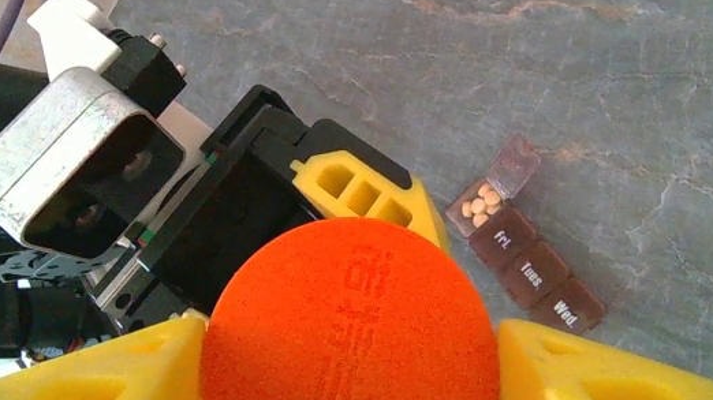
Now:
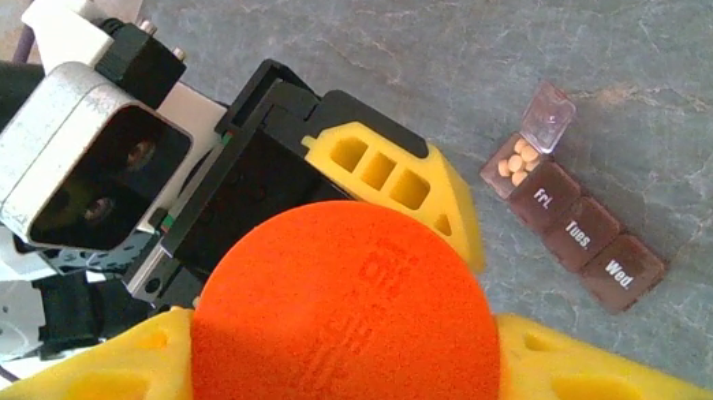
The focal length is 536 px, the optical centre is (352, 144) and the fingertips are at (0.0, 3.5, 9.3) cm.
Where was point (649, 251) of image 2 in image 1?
[592, 295]
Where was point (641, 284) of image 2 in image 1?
[583, 324]
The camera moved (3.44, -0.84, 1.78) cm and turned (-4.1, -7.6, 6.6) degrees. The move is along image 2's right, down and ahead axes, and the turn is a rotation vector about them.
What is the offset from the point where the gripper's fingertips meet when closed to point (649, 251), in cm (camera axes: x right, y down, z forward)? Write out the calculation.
Same point in image 1: (592, 295)
Lens distortion: small
Without the rotation = (592, 295) rotated by (4.1, 7.6, -6.6) degrees = (693, 230)
Parallax in x = 693 - 649 = 44 px
Pixels from centre = 693 - 352 = 341 px
Depth = (focal length · move right - pixels from centre · move ahead) / parallax = (536 · 3.44 - 341 · 1.78) / 44 = (1843.84 - 606.98) / 44 = 1236.86 / 44 = 28.1 cm
Right of the camera ≈ 15.8 cm
Down from the camera ≈ 5.7 cm
From the fingertips = (right, down, depth) - fingertips = (15.8, 5.7, 28.1) - (0.0, 3.5, 9.3) = (15.8, 2.2, 18.8) cm
Between the fingers? no
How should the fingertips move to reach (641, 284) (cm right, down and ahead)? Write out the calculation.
Same point in image 1: (583, 324)
Lens distortion: small
Without the rotation = (583, 324) rotated by (4.1, 7.6, -6.6) degrees = (686, 260)
Parallax in x = 686 - 641 = 45 px
Pixels from centre = 686 - 352 = 334 px
Depth = (focal length · move right - pixels from centre · move ahead) / parallax = (536 · 3.44 - 334 · 1.78) / 45 = (1843.84 - 594.52) / 45 = 1249.32 / 45 = 27.8 cm
Right of the camera ≈ 15.1 cm
Down from the camera ≈ 7.4 cm
From the fingertips = (right, down, depth) - fingertips = (15.1, 7.4, 27.8) - (0.0, 3.5, 9.3) = (15.1, 3.9, 18.5) cm
Between the fingers? no
